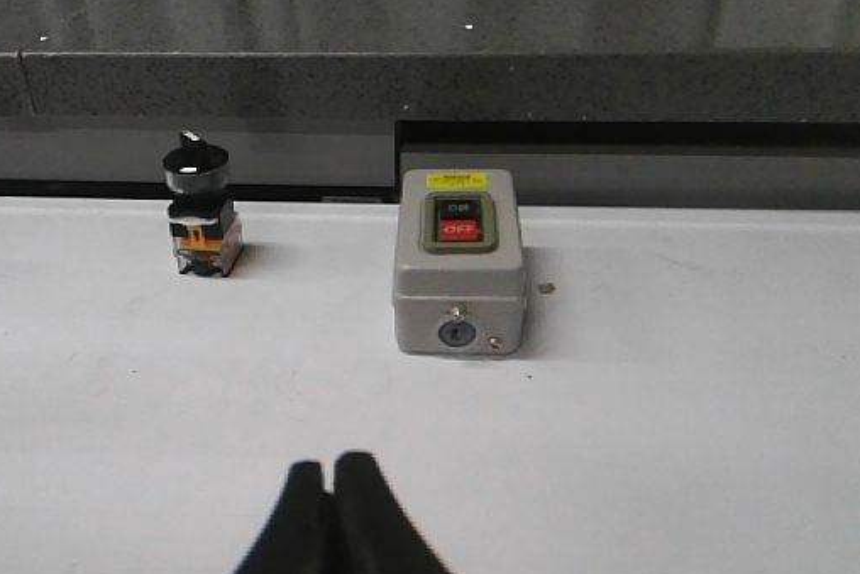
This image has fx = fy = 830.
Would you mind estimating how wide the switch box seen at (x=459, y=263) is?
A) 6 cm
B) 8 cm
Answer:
A) 6 cm
